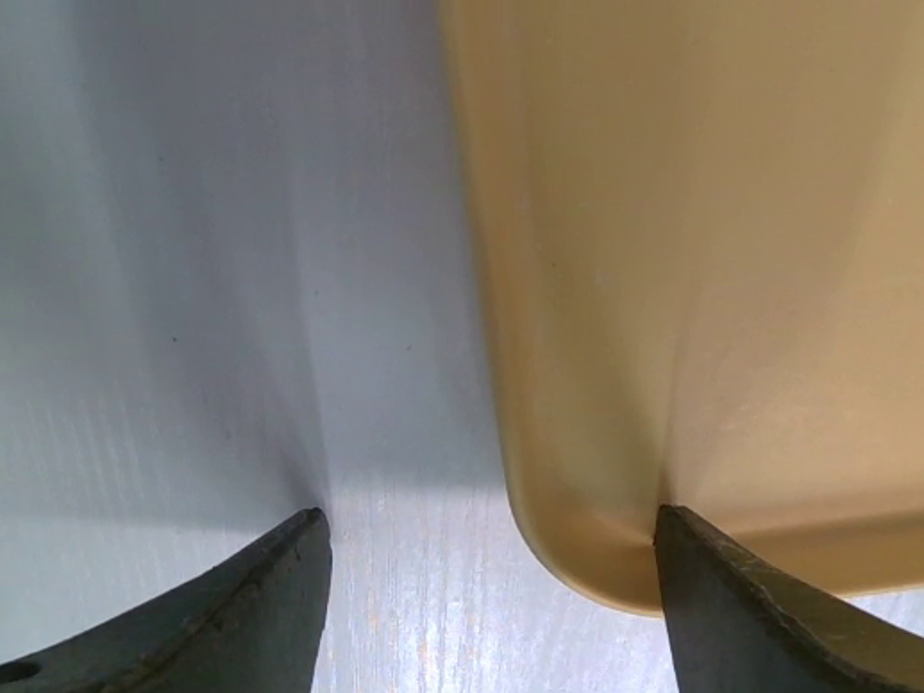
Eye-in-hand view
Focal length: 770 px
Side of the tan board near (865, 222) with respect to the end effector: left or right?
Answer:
right
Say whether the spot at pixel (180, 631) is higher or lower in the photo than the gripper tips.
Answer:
lower
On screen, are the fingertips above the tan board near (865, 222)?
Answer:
no
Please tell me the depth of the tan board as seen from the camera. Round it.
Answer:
12 centimeters
